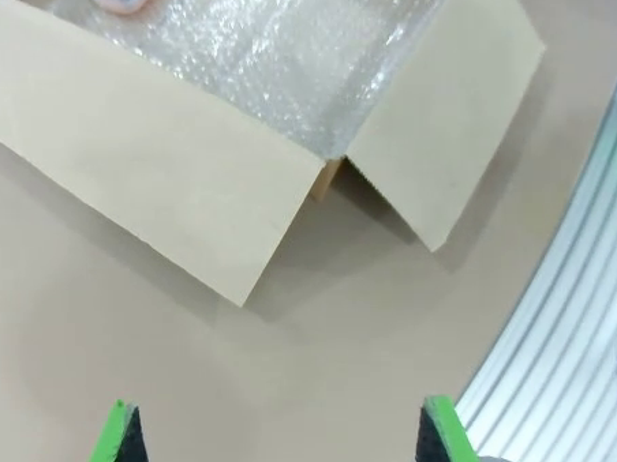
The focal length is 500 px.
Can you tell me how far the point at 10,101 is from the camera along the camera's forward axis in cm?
36.9

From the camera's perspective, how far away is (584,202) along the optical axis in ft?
1.943

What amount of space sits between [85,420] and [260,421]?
0.153 metres

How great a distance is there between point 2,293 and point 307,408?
29.3 cm

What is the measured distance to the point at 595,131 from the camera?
0.454 metres

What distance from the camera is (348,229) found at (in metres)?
0.417

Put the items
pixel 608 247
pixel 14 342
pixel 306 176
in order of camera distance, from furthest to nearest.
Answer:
pixel 608 247, pixel 14 342, pixel 306 176

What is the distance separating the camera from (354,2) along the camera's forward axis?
1.465 feet

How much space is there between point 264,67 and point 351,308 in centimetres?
22.4

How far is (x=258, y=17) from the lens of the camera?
0.438 m

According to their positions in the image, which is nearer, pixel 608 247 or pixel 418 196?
pixel 418 196

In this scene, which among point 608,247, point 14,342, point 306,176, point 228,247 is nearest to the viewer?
point 306,176

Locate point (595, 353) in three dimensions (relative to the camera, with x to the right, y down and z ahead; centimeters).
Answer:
(37.9, 15.0, 55.9)

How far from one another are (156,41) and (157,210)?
0.584 ft

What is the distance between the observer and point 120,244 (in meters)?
0.402

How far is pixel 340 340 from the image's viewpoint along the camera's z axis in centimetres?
40.0

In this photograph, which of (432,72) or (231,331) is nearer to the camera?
(432,72)

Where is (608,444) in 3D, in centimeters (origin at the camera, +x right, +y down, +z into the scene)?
(41.0, 27.2, 53.5)

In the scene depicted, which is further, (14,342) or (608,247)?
(608,247)

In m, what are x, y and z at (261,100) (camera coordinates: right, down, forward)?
(-0.039, -0.114, 0.419)

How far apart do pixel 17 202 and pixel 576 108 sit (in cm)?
56.1

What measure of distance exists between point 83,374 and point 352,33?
1.281 feet

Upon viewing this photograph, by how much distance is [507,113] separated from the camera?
1.324 feet
